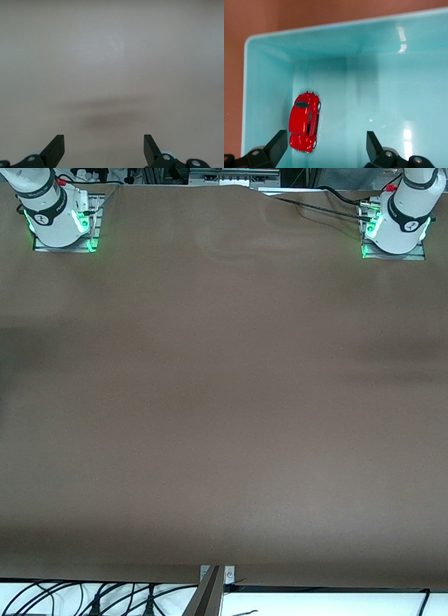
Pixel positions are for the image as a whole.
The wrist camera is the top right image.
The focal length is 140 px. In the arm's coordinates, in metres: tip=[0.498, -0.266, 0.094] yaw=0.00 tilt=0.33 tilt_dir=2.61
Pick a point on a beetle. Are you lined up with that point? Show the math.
Beetle: at (304, 121)
Spot straight below the gripper: (344, 119)
Offset right in the image ≈ -0.058 m
Offset up in the image ≈ 0.001 m
Image right, in the arm's axes = (cos(yaw), sin(yaw)) = (cos(0.00), sin(0.00)) = (1.000, 0.000)
Image up, in the arm's axes = (-sin(yaw), cos(yaw)) = (0.000, 1.000)
Move = offset right × image right + offset up × image up = -0.058 × (1.000, 0.000) + 0.001 × (0.000, 1.000) = (-0.058, 0.001) m
New position = tip + move = (0.498, -0.266) + (-0.058, 0.001) = (0.440, -0.265) m
Length of the move = √((-0.058)² + 0.001²) = 0.058 m
Lined up (within 0.02 m)? 0.058 ≥ 0.02, so no
